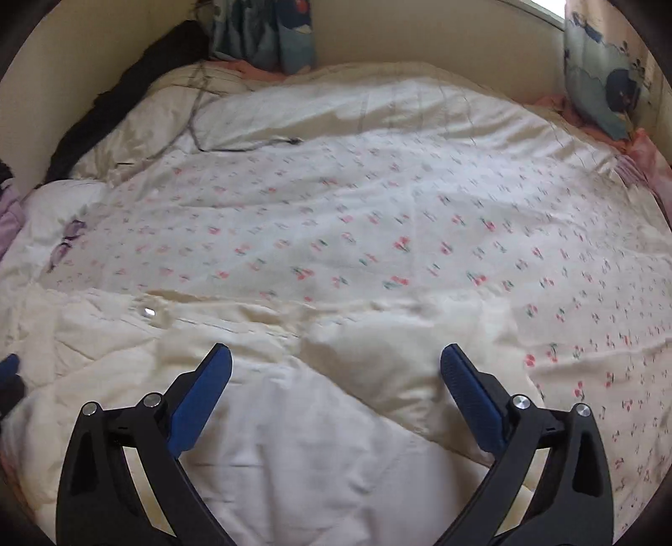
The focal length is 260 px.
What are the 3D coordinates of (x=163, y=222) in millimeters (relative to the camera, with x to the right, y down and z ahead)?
(-231, -71, 295)

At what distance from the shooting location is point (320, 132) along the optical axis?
16.53 inches

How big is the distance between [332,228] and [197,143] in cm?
43.8

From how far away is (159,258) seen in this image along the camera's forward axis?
9.76 inches

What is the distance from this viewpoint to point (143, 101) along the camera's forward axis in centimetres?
44.7

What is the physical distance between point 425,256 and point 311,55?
0.783m

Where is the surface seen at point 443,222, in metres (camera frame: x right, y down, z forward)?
(0.110, -0.052, 0.239)

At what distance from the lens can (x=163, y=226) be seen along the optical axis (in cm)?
28.8

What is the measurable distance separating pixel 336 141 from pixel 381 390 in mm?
393

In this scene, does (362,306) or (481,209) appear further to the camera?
(481,209)

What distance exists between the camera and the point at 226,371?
0.360 ft

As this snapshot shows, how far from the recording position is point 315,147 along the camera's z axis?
15.25 inches

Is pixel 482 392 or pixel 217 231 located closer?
pixel 482 392

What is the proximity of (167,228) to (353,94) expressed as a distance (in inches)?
17.85

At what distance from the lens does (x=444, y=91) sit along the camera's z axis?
17.12 inches

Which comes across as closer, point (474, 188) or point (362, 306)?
point (362, 306)

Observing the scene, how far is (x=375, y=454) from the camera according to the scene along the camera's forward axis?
10.0 centimetres
